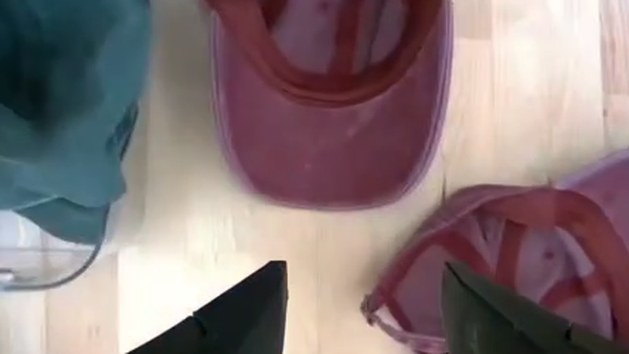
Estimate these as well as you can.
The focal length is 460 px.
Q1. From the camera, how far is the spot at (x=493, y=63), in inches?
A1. Somewhere near 14.5 in.

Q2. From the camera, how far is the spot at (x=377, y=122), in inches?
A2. Somewhere near 12.7 in.

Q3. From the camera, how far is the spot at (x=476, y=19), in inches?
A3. Somewhere near 14.6 in.

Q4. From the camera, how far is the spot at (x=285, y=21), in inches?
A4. Somewhere near 13.3 in.

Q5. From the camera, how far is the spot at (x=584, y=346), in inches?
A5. Somewhere near 2.5 in.

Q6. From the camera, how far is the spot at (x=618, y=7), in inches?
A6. Somewhere near 15.2 in.

